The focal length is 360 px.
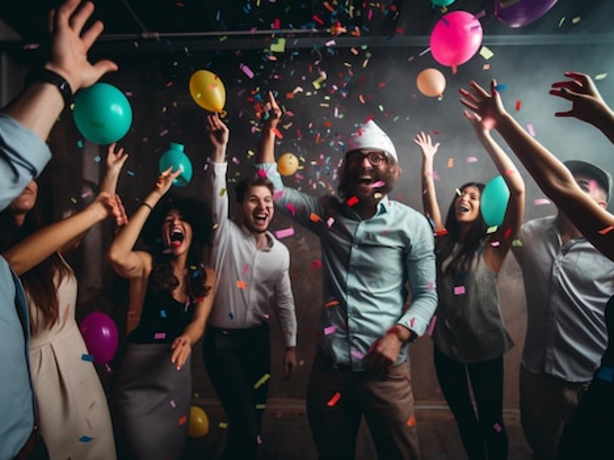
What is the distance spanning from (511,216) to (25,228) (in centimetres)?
256

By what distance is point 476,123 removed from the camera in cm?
165

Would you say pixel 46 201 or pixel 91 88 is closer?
pixel 91 88

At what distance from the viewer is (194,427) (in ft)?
9.94

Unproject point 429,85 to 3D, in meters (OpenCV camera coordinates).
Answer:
(0.90, -1.06, 2.60)

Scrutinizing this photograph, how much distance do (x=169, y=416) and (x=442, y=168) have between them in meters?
3.03

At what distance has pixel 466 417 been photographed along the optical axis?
7.39 ft

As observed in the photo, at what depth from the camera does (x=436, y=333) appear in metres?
2.35

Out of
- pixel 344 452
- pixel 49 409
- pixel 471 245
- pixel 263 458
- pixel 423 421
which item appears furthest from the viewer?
pixel 423 421

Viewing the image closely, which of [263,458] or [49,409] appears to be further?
[263,458]

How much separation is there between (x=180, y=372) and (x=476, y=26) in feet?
8.82

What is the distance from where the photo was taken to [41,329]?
1661 millimetres

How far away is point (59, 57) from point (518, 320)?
3.97 m

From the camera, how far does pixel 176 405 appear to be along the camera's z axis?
2107 mm

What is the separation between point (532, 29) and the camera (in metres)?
3.07

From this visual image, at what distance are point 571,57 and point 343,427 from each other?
3.77m

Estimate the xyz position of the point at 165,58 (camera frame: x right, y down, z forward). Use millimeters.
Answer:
(-1338, -1637, 3420)

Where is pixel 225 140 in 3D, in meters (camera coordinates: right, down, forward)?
(-0.51, -0.56, 2.24)

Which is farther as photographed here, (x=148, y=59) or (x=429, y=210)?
(x=148, y=59)

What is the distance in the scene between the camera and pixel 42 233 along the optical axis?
1.56 meters

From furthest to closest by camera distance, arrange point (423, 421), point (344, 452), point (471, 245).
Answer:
point (423, 421) > point (471, 245) > point (344, 452)

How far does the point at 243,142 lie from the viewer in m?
3.45

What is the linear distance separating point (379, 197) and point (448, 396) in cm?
138
